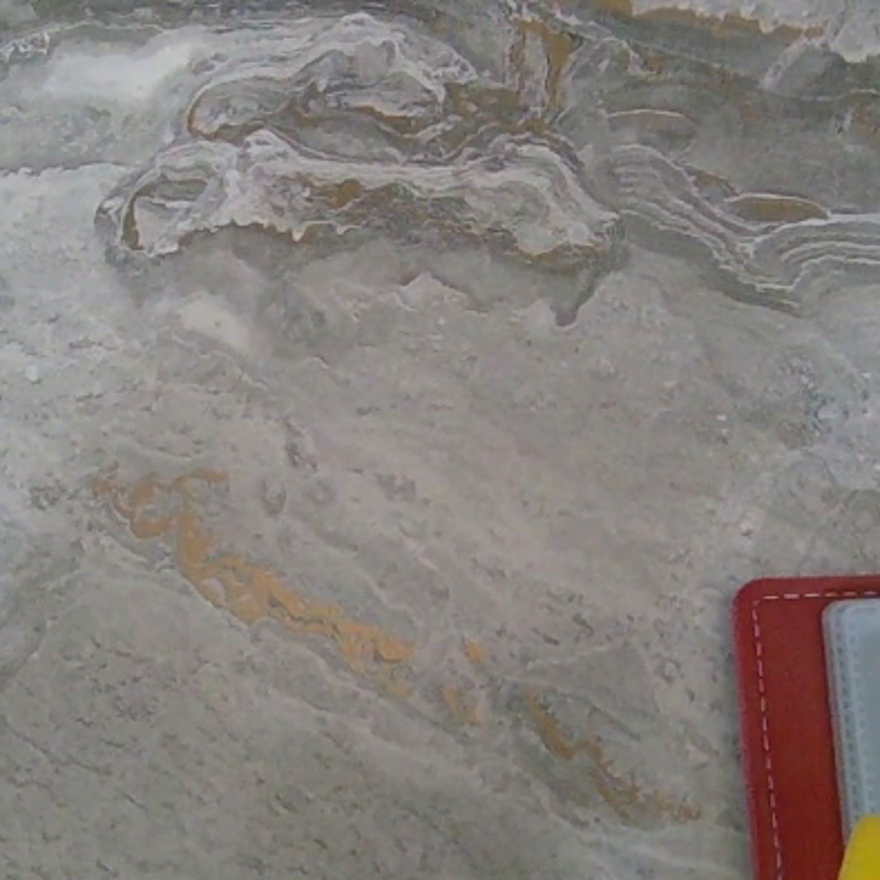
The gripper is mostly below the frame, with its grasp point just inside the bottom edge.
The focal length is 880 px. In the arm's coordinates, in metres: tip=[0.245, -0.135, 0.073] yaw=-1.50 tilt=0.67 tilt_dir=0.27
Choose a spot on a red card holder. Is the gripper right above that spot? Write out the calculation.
Red card holder: at (789, 742)
Going straight down, the gripper lands at: (457, 812)
Gap right in the picture ≈ 0.054 m
Gap up in the picture ≈ 0.011 m
Picture right, in the arm's axes = (cos(yaw), sin(yaw)) = (cos(-1.50), sin(-1.50)) = (0.071, -0.997)
Picture up, in the arm's axes = (-sin(yaw), cos(yaw)) = (0.997, 0.071)
Move = gap right * picture right + gap up * picture up = 0.054 * (0.071, -0.997) + 0.011 * (0.997, 0.071) = (0.015, -0.053) m
Target = tip + move = (0.245, -0.135) + (0.015, -0.053) = (0.260, -0.188) m
Length of the move = sqrt(0.015^2 + (-0.053)^2) = 0.055 m
Lined up (within 0.02 m)? 0.055 >= 0.02, so no
